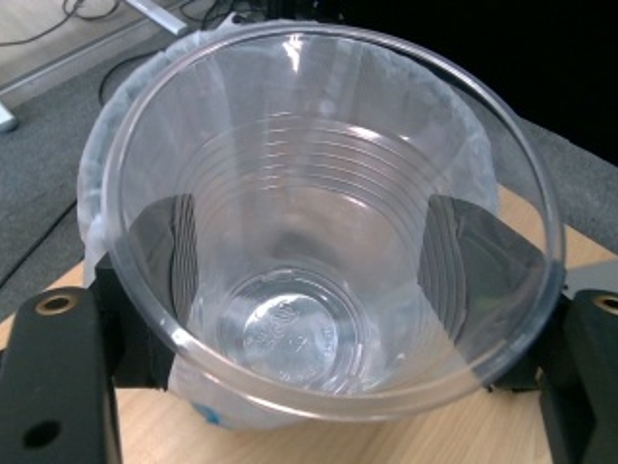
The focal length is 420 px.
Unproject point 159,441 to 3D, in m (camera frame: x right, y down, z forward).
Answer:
(-0.145, 0.202, 0.394)

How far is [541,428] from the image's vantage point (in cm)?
43.9

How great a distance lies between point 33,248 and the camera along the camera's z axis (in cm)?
117.5

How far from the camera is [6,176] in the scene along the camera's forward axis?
50.84 inches

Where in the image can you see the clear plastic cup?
[329,223]

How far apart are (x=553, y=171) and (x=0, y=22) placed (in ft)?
7.373

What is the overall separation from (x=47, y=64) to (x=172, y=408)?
5.505 feet

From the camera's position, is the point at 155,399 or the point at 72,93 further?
the point at 72,93

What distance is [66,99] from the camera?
58.40 inches

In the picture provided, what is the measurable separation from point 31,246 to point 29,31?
1058mm

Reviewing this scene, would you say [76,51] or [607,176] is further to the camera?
[76,51]

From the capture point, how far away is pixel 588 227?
1.370 m

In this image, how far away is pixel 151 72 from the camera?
264mm

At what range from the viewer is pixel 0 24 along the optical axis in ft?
5.483

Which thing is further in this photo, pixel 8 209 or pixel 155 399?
pixel 8 209

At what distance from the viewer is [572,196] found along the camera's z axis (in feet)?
4.683

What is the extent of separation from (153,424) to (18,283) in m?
0.974

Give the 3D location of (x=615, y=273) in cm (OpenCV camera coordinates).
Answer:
(25.1, 3.4, 35.8)
